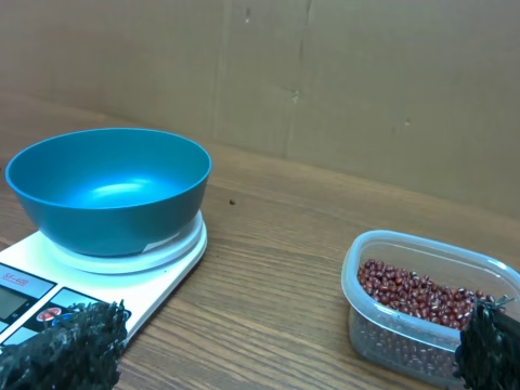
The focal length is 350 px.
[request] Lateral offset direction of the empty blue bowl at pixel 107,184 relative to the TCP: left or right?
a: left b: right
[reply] a
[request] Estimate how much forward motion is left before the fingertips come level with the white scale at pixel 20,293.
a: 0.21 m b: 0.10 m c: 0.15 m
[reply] c
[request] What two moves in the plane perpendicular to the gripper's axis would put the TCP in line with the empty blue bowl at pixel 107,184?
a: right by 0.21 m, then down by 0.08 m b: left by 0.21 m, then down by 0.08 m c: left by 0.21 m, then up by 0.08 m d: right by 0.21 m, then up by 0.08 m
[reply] b
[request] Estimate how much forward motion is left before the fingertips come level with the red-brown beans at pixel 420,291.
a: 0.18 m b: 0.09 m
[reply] a
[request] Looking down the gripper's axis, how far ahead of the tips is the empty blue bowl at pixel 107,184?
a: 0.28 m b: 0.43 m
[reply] a
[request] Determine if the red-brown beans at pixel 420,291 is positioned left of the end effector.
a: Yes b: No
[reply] b
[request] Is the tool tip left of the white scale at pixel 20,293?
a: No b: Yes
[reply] a
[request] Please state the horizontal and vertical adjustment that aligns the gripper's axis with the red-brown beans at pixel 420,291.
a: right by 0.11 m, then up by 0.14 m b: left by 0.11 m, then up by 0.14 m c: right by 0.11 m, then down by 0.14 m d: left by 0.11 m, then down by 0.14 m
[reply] c
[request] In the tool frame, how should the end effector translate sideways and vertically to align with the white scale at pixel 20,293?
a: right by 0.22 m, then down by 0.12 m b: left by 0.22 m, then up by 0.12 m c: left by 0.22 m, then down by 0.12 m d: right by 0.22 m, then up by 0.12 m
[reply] c
